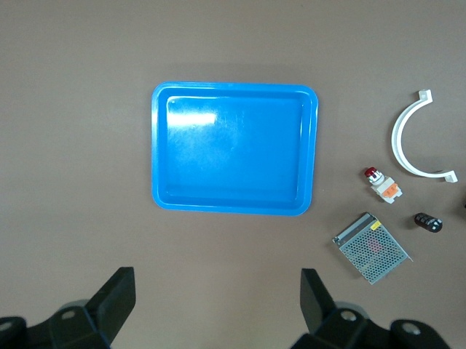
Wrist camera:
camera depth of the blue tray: 59.9 cm
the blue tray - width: 33.0 cm
